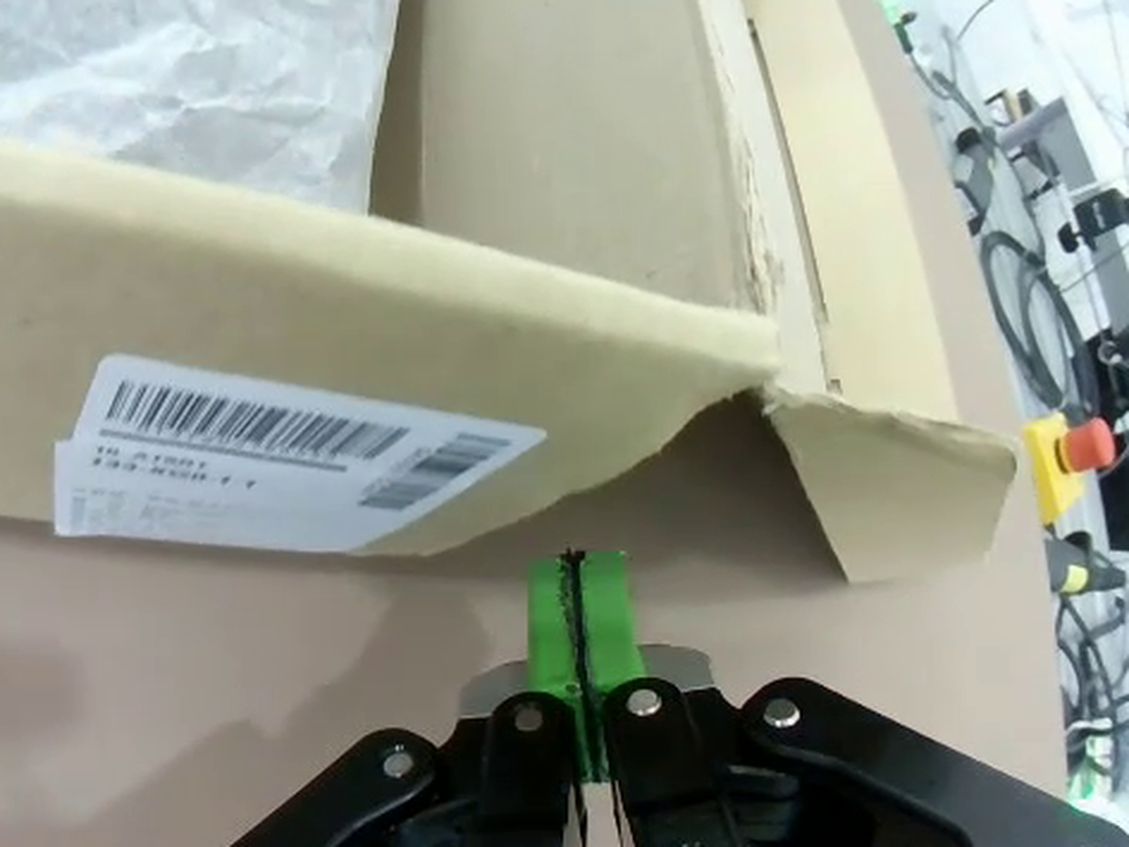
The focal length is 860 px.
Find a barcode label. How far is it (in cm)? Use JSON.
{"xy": [290, 444], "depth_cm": 9.3}
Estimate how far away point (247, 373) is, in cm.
7.8
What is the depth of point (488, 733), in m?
0.104
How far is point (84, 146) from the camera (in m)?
0.106
